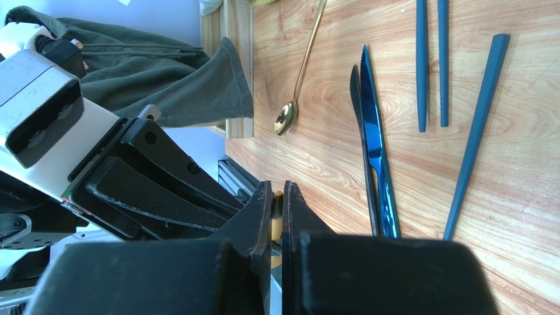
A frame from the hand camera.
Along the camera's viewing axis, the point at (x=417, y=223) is 24.0 cm out.
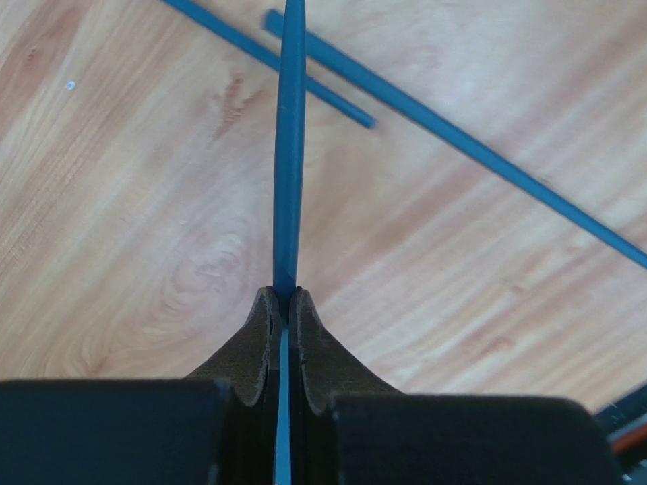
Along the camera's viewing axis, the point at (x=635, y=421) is 20.8 cm out.
